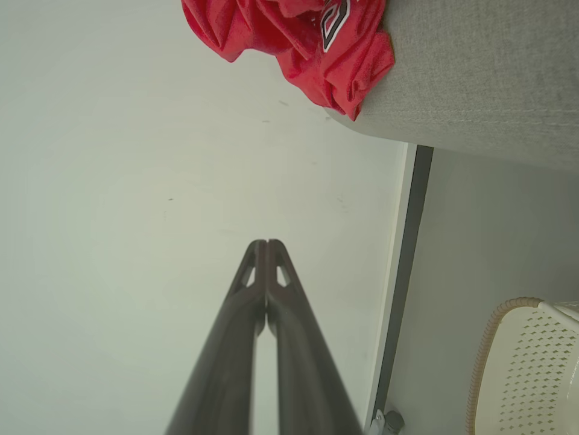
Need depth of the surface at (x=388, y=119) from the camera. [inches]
Depth: 11.3 inches.
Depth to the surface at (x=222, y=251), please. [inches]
Depth: 26.8 inches.
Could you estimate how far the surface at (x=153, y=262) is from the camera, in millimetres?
It's about 662 millimetres away.
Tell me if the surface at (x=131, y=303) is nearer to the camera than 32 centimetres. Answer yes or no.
No
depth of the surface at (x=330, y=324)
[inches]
Its depth is about 31.6 inches.
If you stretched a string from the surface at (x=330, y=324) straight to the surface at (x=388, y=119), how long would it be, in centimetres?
roughly 64.9 centimetres
